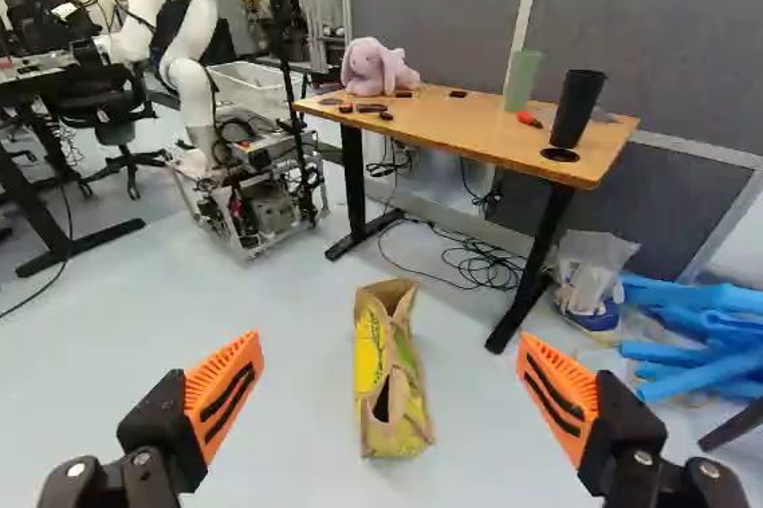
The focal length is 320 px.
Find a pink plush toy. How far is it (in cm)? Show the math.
Position in the image: (374, 70)
Edge pixels: (341, 66), (409, 66)
Span in pixels = 409 - 341 = 68 px
Actual span: about 26.2 cm
Distance from the camera = focal length * actual span / span in pixels = 320 * 26.2 / 68 = 123.3 cm
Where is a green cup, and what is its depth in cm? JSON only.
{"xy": [522, 81], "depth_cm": 101.1}
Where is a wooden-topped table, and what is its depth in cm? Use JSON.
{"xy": [484, 130], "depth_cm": 93.5}
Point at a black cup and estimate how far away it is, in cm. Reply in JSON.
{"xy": [575, 107], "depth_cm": 76.2}
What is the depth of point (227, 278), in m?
1.49
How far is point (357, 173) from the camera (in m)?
1.46
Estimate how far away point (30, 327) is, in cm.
125.5
